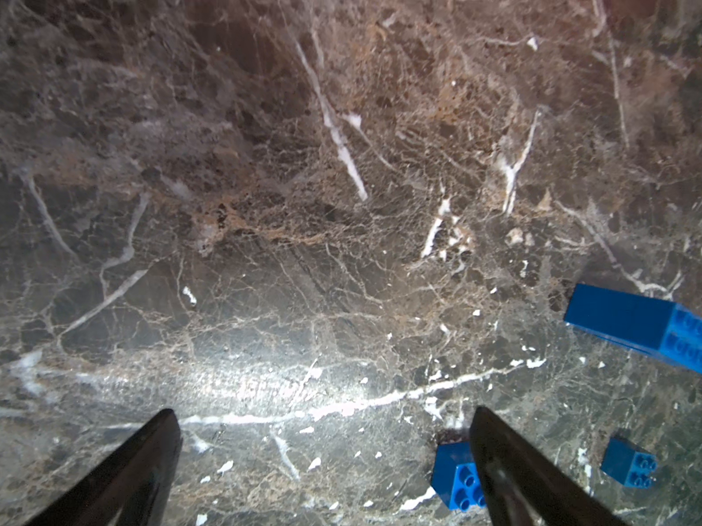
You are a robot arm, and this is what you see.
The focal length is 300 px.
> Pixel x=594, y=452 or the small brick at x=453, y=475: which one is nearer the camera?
The closer one is the small brick at x=453, y=475.
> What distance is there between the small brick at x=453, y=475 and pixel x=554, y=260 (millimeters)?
That's roughly 168mm.
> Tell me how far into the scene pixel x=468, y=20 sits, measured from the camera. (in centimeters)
Looks like 18.7cm.
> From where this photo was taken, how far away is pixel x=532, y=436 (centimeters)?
Pixel x=532, y=436 sits about 27.2cm away.
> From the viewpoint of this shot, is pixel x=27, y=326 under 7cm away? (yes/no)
No.
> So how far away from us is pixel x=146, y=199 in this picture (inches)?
Maybe 5.1in.
